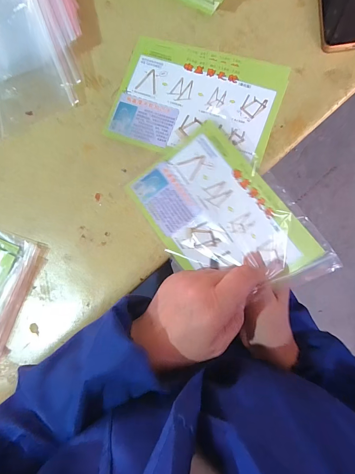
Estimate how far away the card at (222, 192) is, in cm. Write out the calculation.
Opposite edges: (198, 127), (326, 273)
Physical span ≈ 22.5 cm
Span in the image = √((326 - 198)² + (273 - 127)²) = 194 px
Focal length ≈ 270 px
Distance = focal length · physical span / span in the image = 270 · 22.5 / 194 = 31.3 cm
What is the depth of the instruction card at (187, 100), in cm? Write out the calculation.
Opposite edges: (120, 87), (274, 119)
Physical span ≈ 20.7 cm
Span in the image = √((274 - 120)² + (119 - 87)²) = 157 px
Distance = focal length · physical span / span in the image = 270 · 20.7 / 157 = 35.6 cm
